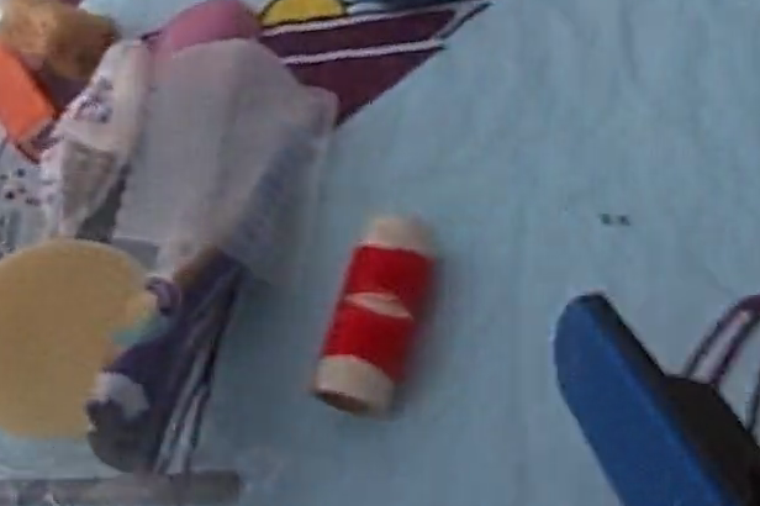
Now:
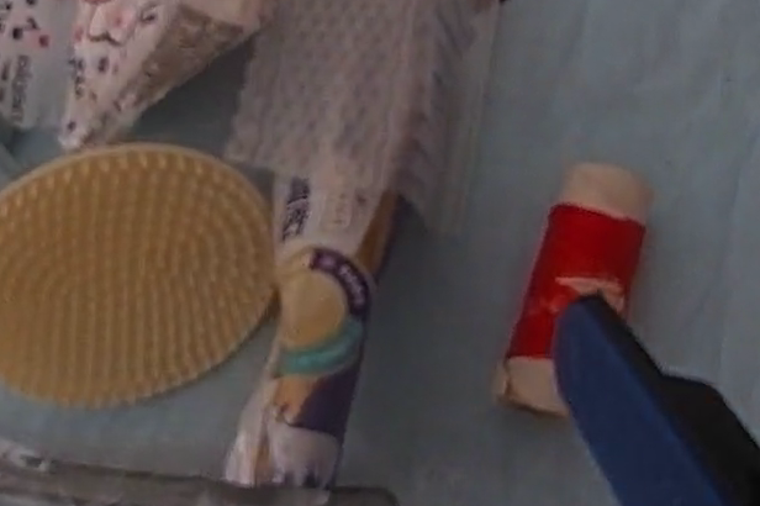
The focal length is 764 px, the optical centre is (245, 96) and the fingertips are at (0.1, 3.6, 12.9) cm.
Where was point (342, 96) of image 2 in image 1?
[179, 189]
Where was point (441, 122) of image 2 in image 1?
[274, 209]
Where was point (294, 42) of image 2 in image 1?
[151, 160]
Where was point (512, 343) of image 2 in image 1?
[318, 351]
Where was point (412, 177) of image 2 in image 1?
[225, 234]
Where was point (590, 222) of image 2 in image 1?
[370, 254]
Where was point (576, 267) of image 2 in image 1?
[358, 286]
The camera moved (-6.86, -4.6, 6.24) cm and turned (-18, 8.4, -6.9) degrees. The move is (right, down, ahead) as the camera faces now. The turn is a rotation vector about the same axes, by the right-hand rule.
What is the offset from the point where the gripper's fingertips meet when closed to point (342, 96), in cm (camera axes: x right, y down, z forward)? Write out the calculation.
Match in image 1: (179, 189)
Lens distortion: small
With the camera's turn undone = (179, 189) rotated by (18, -8.4, 6.9) degrees = (65, -70)
Parallax in x = 65 - 342 = -277 px
Pixels from centre = 65 - 245 = -180 px
Depth = (focal length * move right - pixels from centre * move ahead) / parallax = (764 * (-6.86) - (-180) * 6.24) / (-277) = (-5241.04 - (-1123.2)) / (-277) = -4117.84 / (-277) = 14.9 cm
Right of the camera = (x - centre x) * depth / focal length = (342 - 245) * 14.9 / 764 = 1.9 cm
Down from the camera = (y - centre y) * depth / focal length = (96 - 96) * 14.9 / 764 = 0.0 cm
Offset = (right, down, depth) - fingertips = (1.9, 0.0, 14.9) - (0.1, 3.6, 12.9) = (1.8, -3.6, 2.0) cm
Between the fingers? no
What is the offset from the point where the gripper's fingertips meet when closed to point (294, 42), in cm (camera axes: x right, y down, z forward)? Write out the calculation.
Match in image 1: (151, 160)
Lens distortion: small
With the camera's turn undone = (151, 160) rotated by (18, -8.4, 6.9) degrees = (37, -105)
Parallax in x = 37 - 294 = -257 px
Pixels from centre = 37 - 245 = -208 px
Depth = (focal length * move right - pixels from centre * move ahead) / parallax = (764 * (-6.86) - (-208) * 6.24) / (-257) = (-5241.04 - (-1297.92)) / (-257) = -3943.12 / (-257) = 15.3 cm
Right of the camera = (x - centre x) * depth / focal length = (294 - 245) * 15.3 / 764 = 1.0 cm
Down from the camera = (y - centre y) * depth / focal length = (42 - 96) * 15.3 / 764 = -1.1 cm
Offset = (right, down, depth) - fingertips = (1.0, -1.1, 15.3) - (0.1, 3.6, 12.9) = (0.9, -4.7, 2.4) cm
Between the fingers? no
